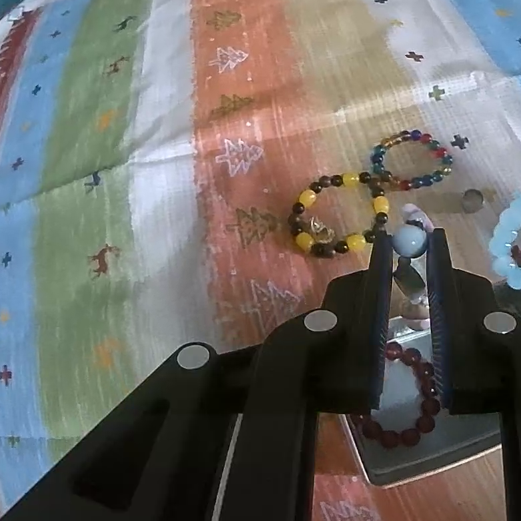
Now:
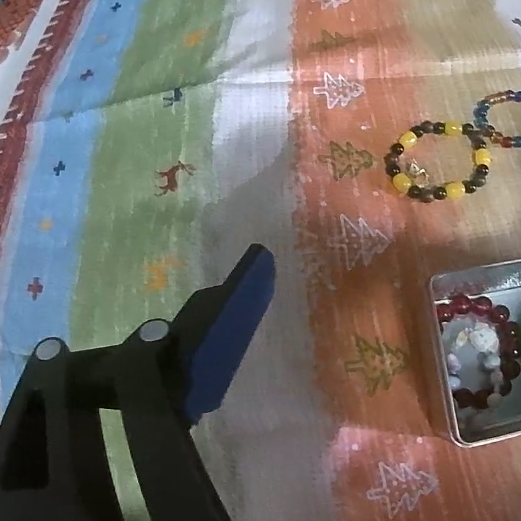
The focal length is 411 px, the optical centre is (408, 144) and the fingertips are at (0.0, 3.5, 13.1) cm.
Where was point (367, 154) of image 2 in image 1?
[271, 217]
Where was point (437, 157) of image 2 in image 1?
[338, 211]
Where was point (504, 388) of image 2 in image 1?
[427, 425]
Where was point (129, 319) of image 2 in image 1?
[88, 398]
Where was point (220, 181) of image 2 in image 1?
[143, 260]
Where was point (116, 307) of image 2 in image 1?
[75, 388]
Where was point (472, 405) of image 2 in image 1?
[400, 444]
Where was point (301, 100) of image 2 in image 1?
[206, 171]
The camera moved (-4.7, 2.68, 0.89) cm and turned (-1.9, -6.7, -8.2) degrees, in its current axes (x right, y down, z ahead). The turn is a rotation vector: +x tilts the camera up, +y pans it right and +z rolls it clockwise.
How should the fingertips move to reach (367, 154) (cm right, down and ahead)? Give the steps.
Same point in image 1: (271, 217)
Lens distortion: too large to triangulate
Depth ≈ 31.1 cm
Right of the camera = (x - centre x) · depth / focal length = (367 - 408) · 31.1 / 411 = -3.1 cm
Down from the camera = (y - centre y) · depth / focal length = (154 - 144) · 31.1 / 411 = 0.8 cm
Offset = (right, down, depth) - fingertips = (-3.1, 0.8, 31.1) - (0.0, 3.5, 13.1) = (-3.1, -2.7, 18.0) cm
If I closed now, would that point be between the fingertips? no
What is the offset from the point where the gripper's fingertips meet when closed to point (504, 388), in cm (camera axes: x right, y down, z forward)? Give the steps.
Same point in image 1: (427, 425)
Lens distortion: too large to triangulate
Depth ≈ 21.7 cm
Right of the camera ≈ 6.0 cm
Down from the camera ≈ 15.1 cm
Offset = (right, down, depth) - fingertips = (6.0, 15.1, 21.7) - (0.0, 3.5, 13.1) = (6.0, 11.6, 8.6) cm
If I closed now, would that point be between the fingertips? no
